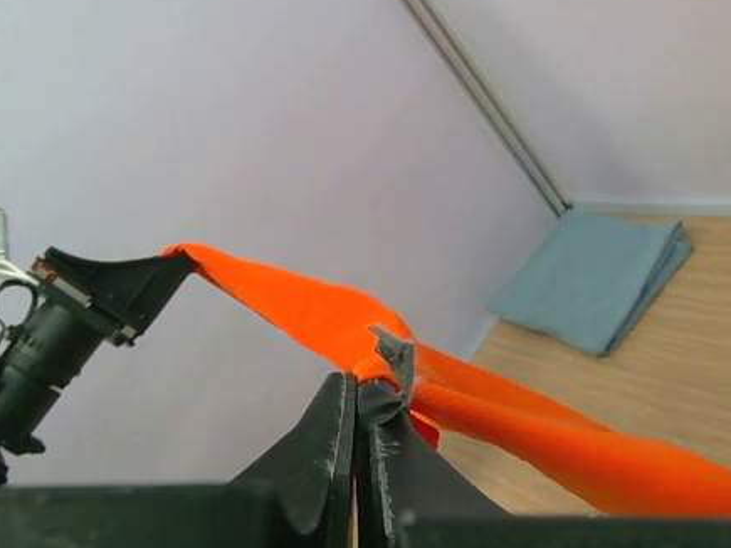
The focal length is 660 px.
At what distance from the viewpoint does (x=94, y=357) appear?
86.2cm

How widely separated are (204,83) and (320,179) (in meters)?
0.212

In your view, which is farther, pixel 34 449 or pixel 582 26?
pixel 582 26

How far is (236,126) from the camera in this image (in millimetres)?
922

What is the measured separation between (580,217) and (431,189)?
0.846ft

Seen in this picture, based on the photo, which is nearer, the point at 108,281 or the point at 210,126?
the point at 108,281

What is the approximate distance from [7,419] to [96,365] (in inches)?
15.10

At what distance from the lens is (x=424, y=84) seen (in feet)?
3.476

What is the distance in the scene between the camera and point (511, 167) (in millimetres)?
1168

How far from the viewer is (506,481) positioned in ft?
2.834

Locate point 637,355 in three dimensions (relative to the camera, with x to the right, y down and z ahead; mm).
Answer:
(362, 108, 866)

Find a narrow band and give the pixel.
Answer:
[620, 456]

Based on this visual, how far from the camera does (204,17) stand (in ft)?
2.909

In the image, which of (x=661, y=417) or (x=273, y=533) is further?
(x=661, y=417)

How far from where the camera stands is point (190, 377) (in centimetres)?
92.6

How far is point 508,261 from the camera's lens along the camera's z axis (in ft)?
3.894

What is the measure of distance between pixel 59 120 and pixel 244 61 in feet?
0.838

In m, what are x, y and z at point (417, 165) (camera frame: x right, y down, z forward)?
(0.084, -0.175, 1.071)
